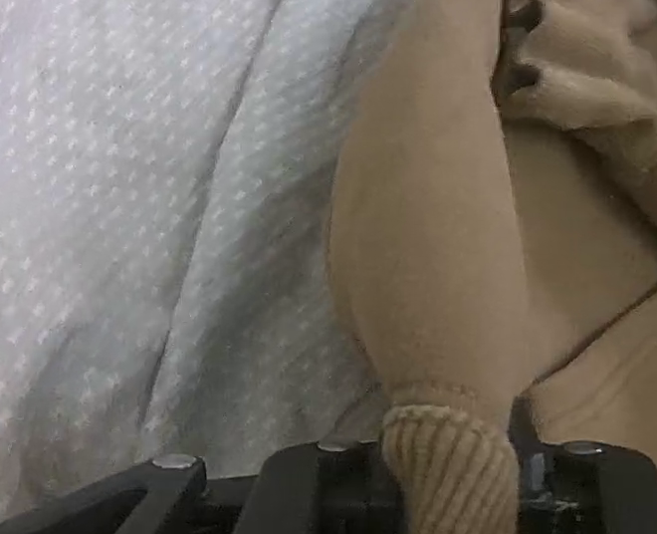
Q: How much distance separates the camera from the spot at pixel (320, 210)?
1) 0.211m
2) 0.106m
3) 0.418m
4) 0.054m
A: 1
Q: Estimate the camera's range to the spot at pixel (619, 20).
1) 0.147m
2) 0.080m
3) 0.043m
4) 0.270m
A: 4
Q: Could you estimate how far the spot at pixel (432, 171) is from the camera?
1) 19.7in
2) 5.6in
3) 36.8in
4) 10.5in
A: 2
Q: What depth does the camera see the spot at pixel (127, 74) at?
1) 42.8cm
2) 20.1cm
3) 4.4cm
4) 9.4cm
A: 2
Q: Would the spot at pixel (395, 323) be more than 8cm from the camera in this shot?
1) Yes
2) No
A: 1
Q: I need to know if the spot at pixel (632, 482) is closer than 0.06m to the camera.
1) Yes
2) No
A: 2
